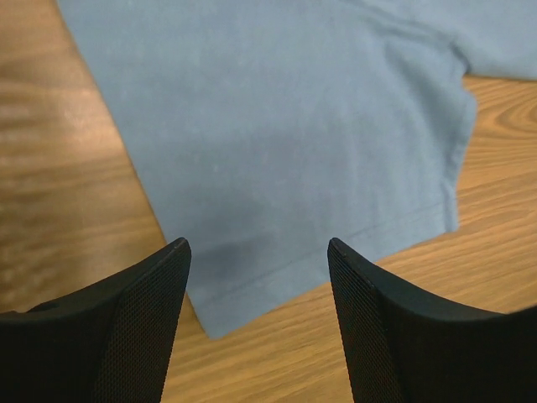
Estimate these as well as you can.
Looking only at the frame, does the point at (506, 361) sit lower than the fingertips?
Yes.

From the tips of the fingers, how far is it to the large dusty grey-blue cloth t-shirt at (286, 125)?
Roughly 7.8 centimetres.

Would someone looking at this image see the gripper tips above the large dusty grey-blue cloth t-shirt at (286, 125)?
No.

